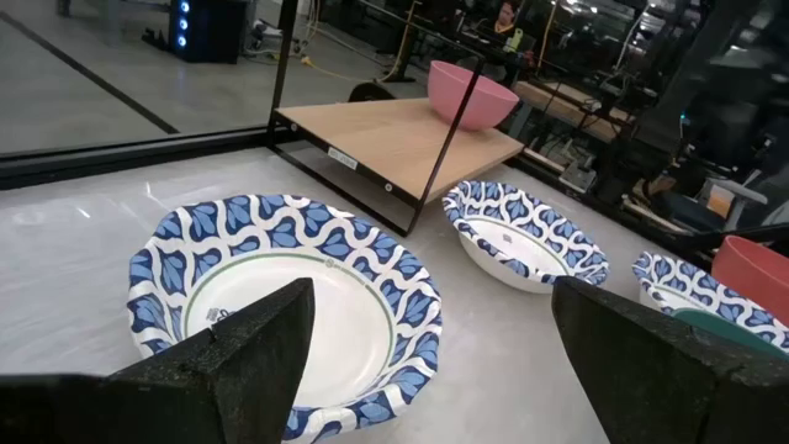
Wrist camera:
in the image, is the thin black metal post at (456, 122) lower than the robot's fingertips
no
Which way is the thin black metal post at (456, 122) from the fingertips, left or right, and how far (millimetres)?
39 to the right
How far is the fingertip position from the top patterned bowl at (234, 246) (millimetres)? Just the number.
207
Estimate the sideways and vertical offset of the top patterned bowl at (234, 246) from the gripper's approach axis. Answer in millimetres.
124 to the left / 52 down
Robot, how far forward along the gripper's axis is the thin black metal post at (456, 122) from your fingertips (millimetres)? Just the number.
255
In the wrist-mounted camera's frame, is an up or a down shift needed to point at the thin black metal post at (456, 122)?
up
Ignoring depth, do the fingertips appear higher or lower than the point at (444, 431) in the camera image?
higher
